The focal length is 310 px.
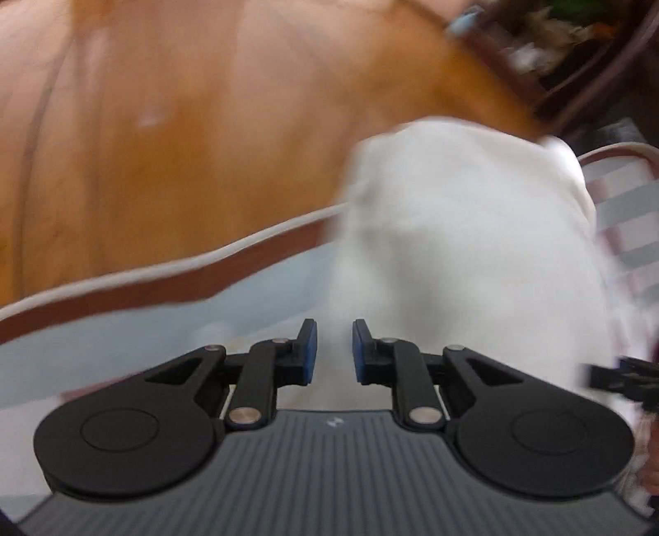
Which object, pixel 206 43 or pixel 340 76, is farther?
pixel 340 76

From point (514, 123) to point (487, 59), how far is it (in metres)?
0.31

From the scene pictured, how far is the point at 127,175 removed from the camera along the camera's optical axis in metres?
0.17

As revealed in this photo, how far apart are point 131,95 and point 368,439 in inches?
12.11

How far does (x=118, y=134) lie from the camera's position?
0.18m

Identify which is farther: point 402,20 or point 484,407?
point 402,20

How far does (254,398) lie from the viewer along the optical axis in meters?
0.07

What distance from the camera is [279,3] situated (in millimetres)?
408

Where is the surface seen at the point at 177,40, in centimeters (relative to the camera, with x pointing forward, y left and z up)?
(25.9, 19.0, 26.9)

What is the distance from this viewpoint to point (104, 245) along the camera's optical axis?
151 mm

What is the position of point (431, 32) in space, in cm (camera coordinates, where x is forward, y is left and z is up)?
(71.7, -30.1, 71.6)

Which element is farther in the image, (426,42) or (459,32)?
(459,32)

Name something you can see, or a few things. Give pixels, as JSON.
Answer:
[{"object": "dark wooden shelf", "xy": [577, 54]}]

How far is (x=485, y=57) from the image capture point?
27.35 inches

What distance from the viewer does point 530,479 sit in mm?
38

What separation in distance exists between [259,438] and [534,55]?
120.0cm

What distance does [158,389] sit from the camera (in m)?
0.07

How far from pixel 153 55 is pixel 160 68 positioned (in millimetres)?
38
